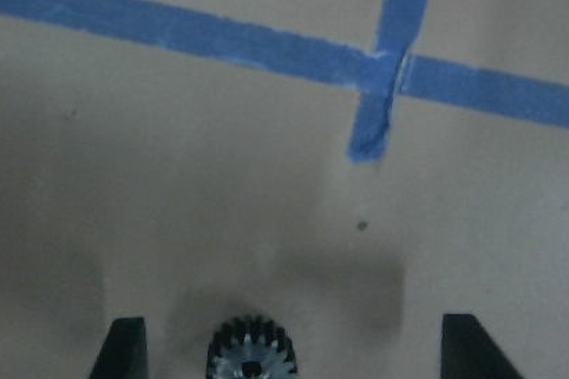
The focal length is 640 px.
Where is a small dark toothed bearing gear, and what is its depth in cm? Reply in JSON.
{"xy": [252, 361], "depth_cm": 15.5}
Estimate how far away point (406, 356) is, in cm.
16.2
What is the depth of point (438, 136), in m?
0.154
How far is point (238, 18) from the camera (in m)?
0.149
